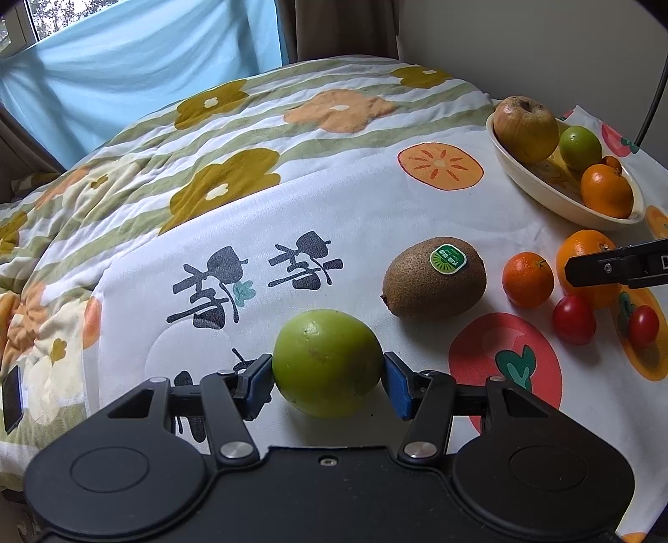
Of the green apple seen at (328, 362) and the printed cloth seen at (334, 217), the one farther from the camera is the printed cloth.
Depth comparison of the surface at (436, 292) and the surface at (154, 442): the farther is the surface at (436, 292).
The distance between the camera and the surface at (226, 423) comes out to 0.072 m.
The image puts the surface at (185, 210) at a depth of 0.562 m.
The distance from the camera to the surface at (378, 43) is 1.117 m.
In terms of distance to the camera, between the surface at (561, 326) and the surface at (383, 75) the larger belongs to the surface at (383, 75).
